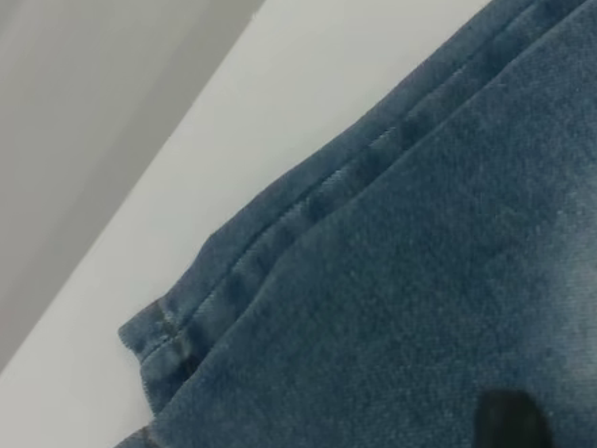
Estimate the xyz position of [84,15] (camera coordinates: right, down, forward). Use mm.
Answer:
(-77, -76, 314)

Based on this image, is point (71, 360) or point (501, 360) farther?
point (71, 360)

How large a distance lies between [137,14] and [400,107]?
113 mm

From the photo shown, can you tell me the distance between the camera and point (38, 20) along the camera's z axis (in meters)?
0.31

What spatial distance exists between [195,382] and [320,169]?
7.5cm

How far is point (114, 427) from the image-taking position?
273 millimetres

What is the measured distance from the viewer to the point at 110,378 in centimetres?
27.9

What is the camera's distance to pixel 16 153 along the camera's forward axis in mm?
318

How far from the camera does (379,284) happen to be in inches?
9.23

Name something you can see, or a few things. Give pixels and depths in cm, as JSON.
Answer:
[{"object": "stitched hem", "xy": [179, 379], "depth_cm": 26.1}]

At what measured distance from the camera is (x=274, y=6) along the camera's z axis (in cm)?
29.4

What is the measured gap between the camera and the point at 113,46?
31.1 cm

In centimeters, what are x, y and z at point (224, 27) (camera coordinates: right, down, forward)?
(-2.6, -6.8, 29.7)

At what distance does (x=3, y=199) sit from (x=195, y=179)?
0.260ft

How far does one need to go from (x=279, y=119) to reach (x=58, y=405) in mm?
122

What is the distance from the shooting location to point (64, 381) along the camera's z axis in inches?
11.30

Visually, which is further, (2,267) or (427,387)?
(2,267)
